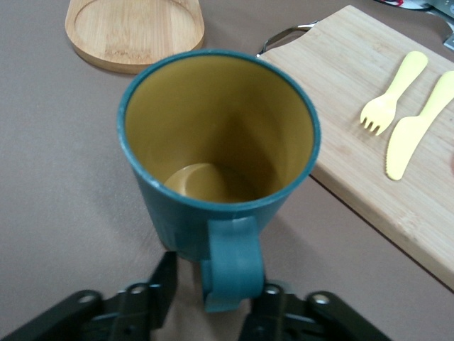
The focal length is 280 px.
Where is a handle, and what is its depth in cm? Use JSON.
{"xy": [415, 60], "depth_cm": 28.5}
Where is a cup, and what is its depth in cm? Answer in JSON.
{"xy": [218, 128], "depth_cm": 17.6}
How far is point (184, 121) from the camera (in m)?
0.161
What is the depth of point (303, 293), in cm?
17.3
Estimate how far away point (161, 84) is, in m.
0.128
